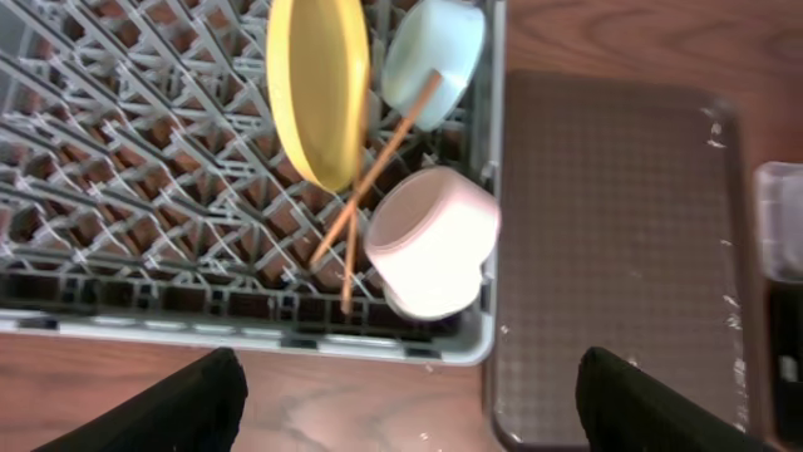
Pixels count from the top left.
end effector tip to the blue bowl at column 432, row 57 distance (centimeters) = 28.9
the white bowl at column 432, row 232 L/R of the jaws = right
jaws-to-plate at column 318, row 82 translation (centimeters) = left: 7.2; up: 3.1; forward: 28.5
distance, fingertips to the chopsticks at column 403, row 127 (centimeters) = 27.0
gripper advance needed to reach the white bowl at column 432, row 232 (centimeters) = 19.1
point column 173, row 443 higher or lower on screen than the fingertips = lower
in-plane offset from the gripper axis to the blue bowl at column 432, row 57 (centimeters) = right: 2.2; up: 5.1
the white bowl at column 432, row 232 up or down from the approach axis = down
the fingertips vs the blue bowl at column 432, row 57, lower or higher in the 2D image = lower
